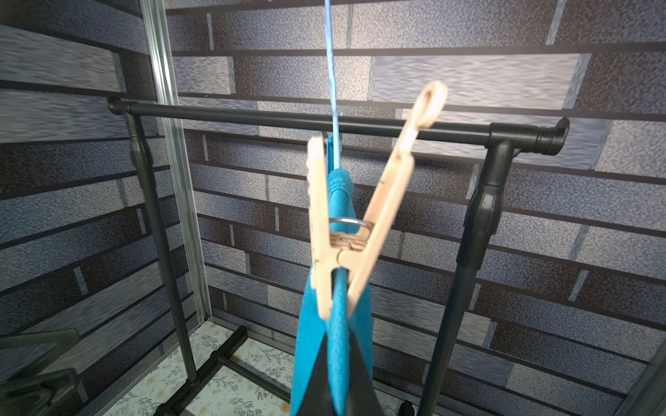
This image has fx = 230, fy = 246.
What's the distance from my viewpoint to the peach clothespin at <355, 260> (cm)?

7.7 centimetres.

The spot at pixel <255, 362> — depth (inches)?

Close to 28.8 inches.

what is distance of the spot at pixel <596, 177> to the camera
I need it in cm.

It's 42.8 centimetres away.

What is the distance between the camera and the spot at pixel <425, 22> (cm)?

Around 45.1 centimetres.

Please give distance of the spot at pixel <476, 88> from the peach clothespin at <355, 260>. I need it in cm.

Around 51.9 centimetres, point to point.

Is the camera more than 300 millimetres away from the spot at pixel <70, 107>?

Yes

